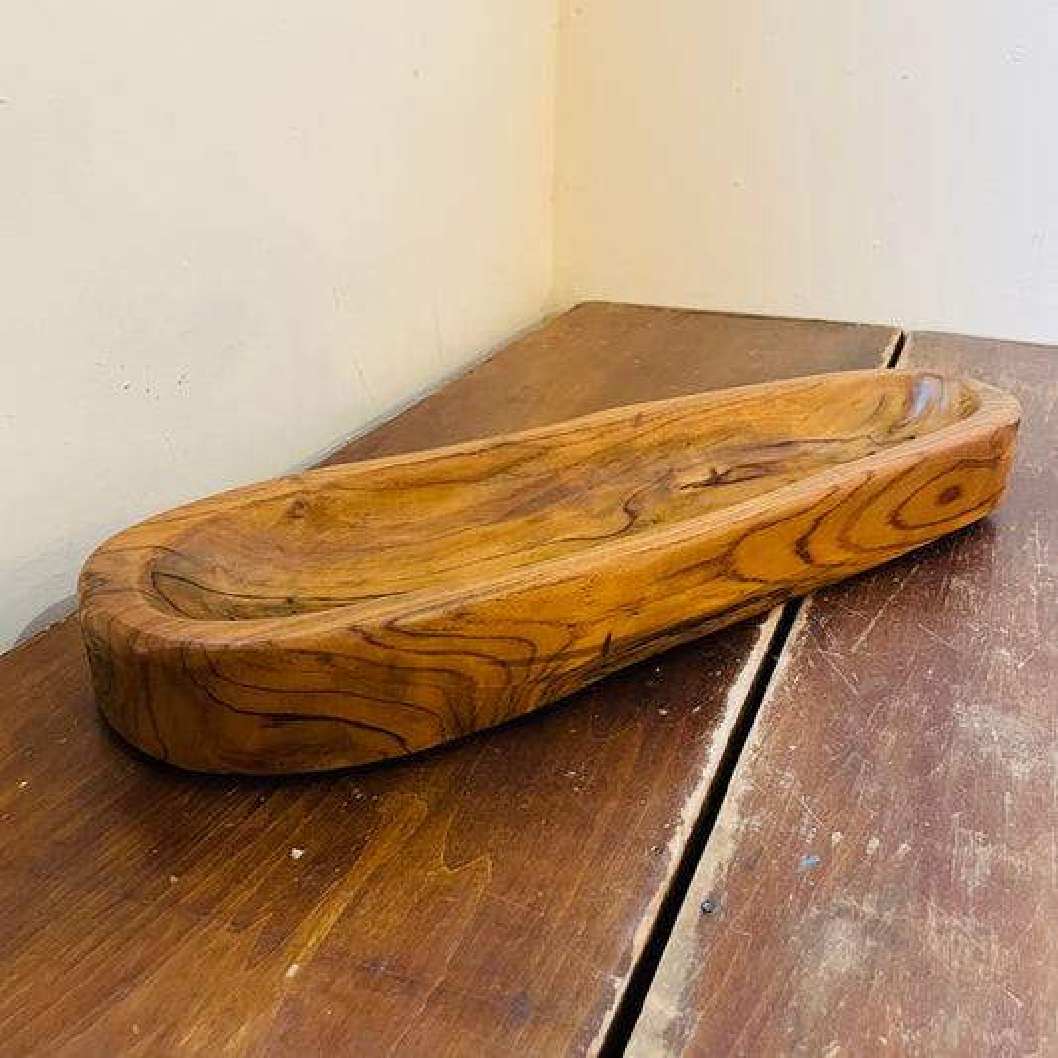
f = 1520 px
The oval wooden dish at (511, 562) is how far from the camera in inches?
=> 28.6
